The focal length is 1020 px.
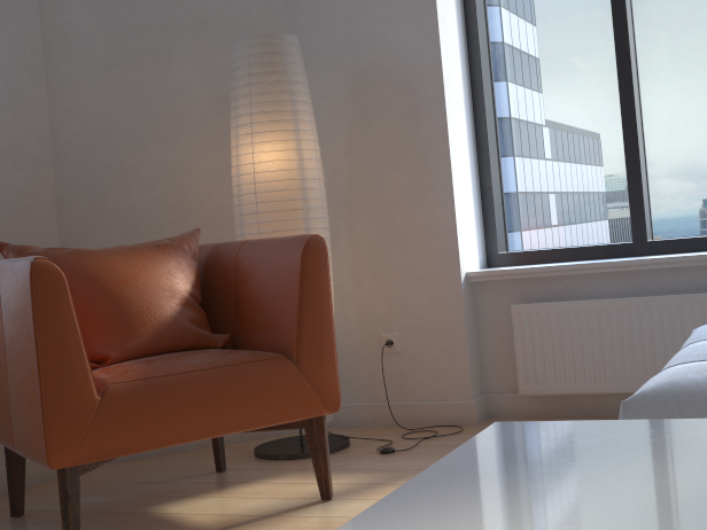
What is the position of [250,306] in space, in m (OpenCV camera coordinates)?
(-0.32, 0.13, 3.19)

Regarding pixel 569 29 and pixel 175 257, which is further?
pixel 569 29

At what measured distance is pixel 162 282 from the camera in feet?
10.3

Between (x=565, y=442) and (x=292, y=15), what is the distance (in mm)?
3140

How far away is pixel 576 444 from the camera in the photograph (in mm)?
1422

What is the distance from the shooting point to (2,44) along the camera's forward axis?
373cm

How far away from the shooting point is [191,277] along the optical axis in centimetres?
327

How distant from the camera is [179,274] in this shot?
3.21 meters

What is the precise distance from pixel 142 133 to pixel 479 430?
1.75 metres

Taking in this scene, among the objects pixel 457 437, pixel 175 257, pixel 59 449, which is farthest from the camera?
pixel 457 437

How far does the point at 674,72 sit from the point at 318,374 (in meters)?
2.07

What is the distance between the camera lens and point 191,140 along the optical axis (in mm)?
4107

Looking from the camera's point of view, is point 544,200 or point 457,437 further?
point 544,200

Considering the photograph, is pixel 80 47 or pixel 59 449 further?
pixel 80 47

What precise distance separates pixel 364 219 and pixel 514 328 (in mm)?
756

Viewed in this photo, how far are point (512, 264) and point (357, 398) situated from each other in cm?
86

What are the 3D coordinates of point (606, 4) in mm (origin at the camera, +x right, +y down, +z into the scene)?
(1050, -1083, 4144)

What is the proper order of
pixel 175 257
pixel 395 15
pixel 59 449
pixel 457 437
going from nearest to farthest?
1. pixel 59 449
2. pixel 175 257
3. pixel 457 437
4. pixel 395 15

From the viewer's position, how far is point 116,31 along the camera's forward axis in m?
4.01

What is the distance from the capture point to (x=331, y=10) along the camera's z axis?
4.17 metres

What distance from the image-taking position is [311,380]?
2.99m

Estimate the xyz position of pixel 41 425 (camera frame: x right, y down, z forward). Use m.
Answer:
(-0.78, 0.40, 2.60)

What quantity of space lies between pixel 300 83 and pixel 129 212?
0.86 metres
